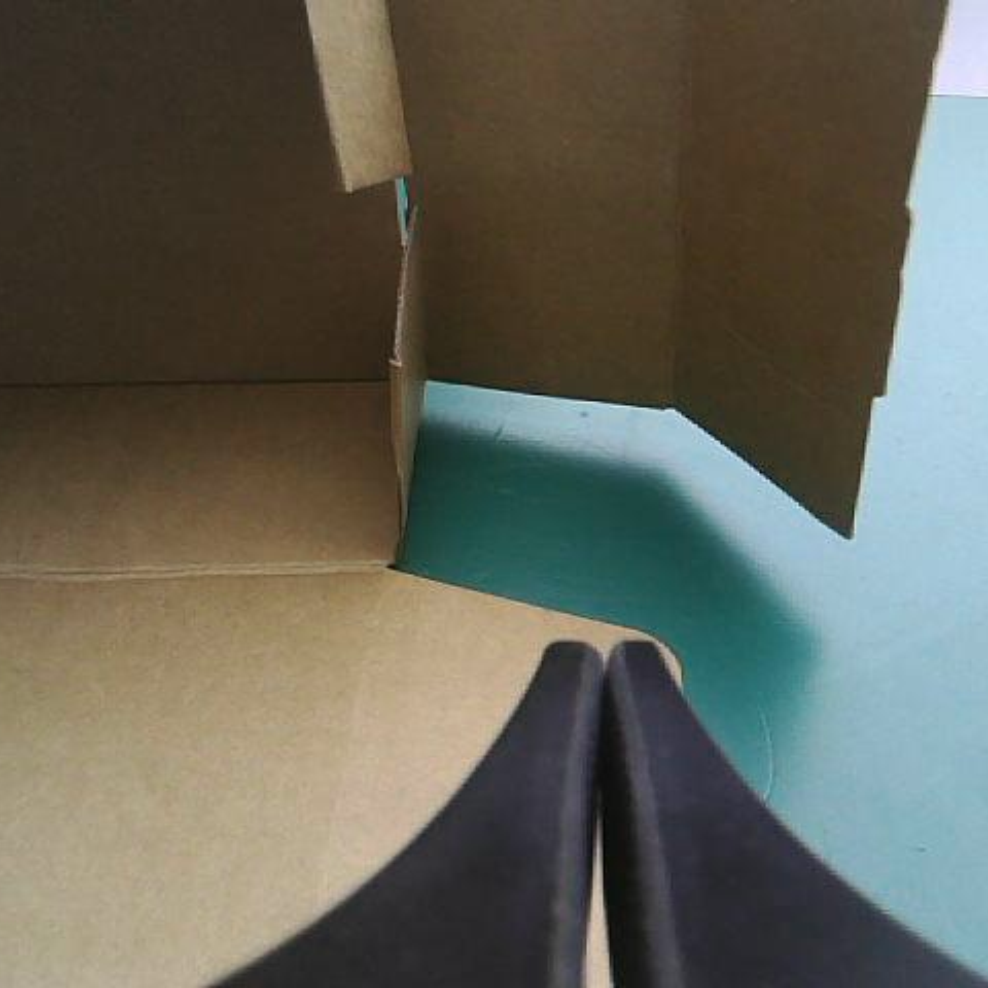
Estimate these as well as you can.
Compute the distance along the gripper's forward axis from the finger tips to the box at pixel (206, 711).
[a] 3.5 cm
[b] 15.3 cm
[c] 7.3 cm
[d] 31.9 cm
b
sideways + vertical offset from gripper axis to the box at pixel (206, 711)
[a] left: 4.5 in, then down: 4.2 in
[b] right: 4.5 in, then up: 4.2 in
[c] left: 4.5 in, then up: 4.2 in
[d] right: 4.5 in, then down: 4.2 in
a
